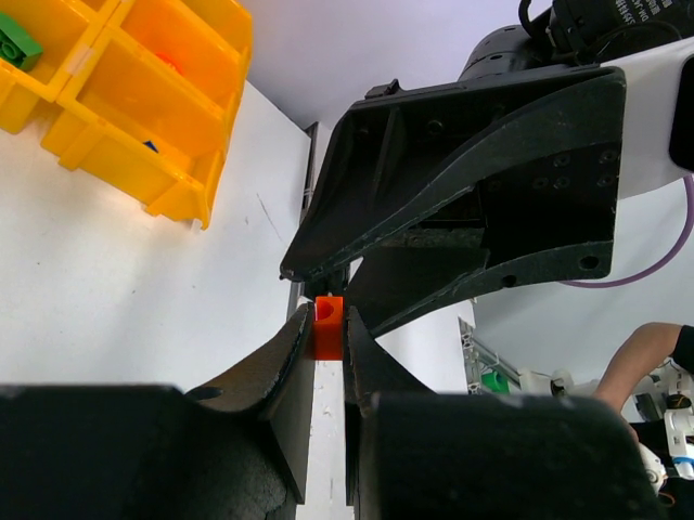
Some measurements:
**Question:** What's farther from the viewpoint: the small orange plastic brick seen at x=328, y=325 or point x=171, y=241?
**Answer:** That would be point x=171, y=241.

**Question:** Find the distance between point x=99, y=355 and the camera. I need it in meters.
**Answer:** 0.368 meters or so.

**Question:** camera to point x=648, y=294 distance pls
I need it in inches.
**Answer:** The camera is 45.5 inches from point x=648, y=294.

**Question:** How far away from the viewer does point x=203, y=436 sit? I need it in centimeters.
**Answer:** About 4.6 centimeters.

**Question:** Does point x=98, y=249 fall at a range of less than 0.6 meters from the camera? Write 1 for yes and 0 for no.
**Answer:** 1

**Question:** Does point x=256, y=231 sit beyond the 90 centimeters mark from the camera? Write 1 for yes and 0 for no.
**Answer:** 0

